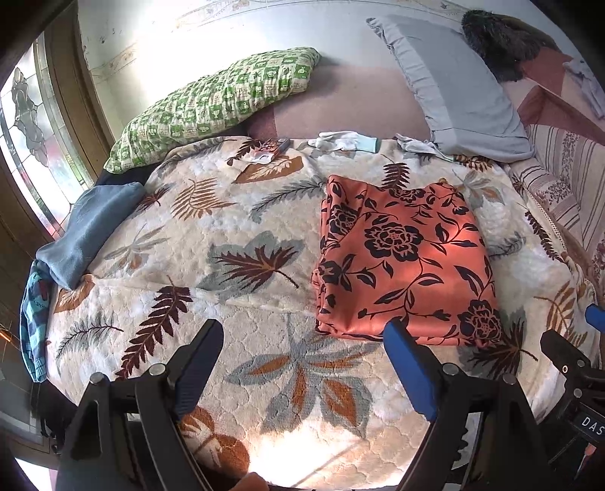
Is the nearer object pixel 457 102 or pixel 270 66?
pixel 457 102

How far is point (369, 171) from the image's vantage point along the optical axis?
1.532ft

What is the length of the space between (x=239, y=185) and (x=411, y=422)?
508 millimetres

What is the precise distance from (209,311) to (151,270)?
138 mm

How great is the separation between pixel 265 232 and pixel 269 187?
0.135 meters

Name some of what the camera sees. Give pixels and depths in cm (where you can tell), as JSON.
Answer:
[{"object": "small box", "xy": [273, 146], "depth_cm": 55.1}, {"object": "green checked pillow", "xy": [216, 102], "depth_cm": 47.3}, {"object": "grey pillow", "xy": [454, 87]}, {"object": "blue folded cloth", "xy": [87, 234]}, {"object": "leaf-patterned blanket", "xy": [227, 242], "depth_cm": 36.8}]

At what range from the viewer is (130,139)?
0.472m

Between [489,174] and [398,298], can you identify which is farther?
[489,174]

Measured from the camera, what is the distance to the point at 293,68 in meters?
0.439

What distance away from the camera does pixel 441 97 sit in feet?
1.262

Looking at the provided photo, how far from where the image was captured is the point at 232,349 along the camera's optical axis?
0.823 feet

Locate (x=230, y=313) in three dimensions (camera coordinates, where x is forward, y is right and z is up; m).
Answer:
(0.281, -0.091, -0.069)

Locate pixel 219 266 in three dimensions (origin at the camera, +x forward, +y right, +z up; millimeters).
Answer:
(337, -125, -11)

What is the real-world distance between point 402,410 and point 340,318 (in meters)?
0.128

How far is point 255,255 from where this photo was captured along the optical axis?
0.346 m

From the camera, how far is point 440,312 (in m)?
0.204

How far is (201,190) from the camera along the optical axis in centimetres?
47.9
